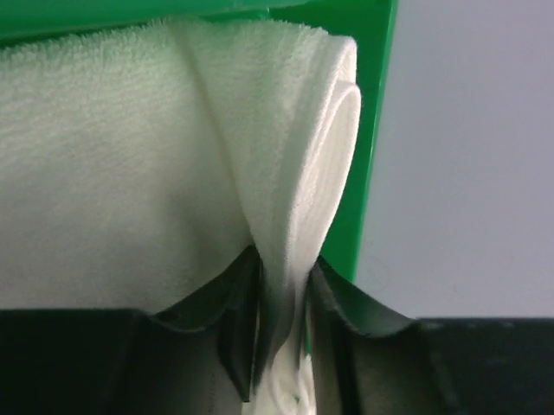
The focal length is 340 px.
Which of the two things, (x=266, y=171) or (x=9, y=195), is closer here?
(x=9, y=195)

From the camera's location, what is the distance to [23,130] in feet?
0.251

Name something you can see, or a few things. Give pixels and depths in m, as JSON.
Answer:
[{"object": "tray", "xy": [365, 130], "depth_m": 0.175}, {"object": "white towel", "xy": [129, 173], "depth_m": 0.100}]

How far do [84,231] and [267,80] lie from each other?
69mm

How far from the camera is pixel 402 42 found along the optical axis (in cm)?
16.4

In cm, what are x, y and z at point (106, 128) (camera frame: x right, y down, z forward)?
(-4.8, -2.3, 9.1)

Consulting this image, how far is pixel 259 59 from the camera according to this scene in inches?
4.18

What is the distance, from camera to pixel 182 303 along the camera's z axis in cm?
8.4

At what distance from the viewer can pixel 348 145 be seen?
0.125 meters

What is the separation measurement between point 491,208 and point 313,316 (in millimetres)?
135

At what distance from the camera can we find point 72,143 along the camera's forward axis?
85mm

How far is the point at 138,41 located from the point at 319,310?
3.59 inches

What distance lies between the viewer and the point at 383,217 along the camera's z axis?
0.215 metres

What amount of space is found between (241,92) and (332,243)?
0.129 metres

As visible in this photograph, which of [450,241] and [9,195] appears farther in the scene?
[450,241]

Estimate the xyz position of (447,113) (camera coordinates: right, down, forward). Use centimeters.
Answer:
(8.2, -5.0, 17.0)

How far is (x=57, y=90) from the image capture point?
0.264ft

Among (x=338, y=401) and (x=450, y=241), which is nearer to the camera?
(x=338, y=401)
